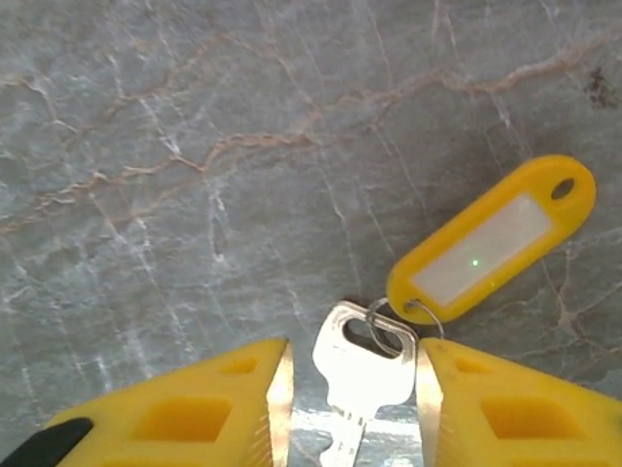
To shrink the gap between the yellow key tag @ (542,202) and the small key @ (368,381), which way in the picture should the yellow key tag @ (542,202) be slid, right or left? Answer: Left
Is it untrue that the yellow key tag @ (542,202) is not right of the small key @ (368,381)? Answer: Yes
